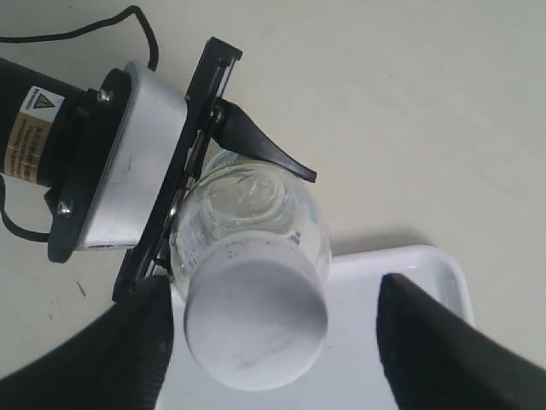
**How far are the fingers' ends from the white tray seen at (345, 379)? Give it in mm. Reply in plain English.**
From the end effector fingertips to the white tray seen at (345, 379) it is 240 mm.

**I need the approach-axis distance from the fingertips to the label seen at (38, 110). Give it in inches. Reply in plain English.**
The remaining forward travel before the fingers are even with the label seen at (38, 110) is 4.0 in.

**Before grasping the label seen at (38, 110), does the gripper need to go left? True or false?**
True.

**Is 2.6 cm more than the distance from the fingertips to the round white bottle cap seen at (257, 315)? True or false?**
True.

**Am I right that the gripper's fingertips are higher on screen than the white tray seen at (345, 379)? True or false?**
True.

